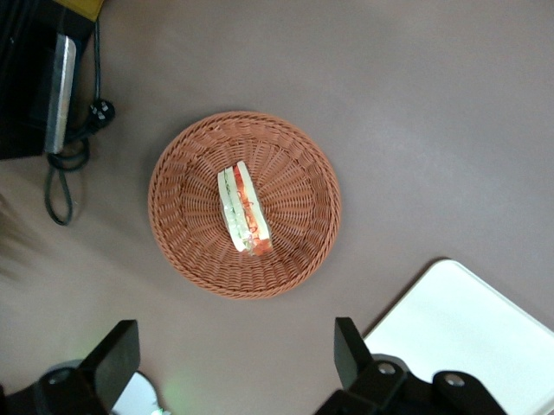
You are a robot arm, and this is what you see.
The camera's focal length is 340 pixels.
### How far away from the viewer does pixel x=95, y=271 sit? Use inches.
23.9 in

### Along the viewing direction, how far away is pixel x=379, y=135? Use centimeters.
53.0 cm

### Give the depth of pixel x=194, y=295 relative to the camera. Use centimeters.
61.2 cm

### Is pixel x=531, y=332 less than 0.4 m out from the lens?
no

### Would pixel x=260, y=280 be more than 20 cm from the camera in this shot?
yes

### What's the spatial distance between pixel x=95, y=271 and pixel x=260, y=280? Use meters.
0.306 m

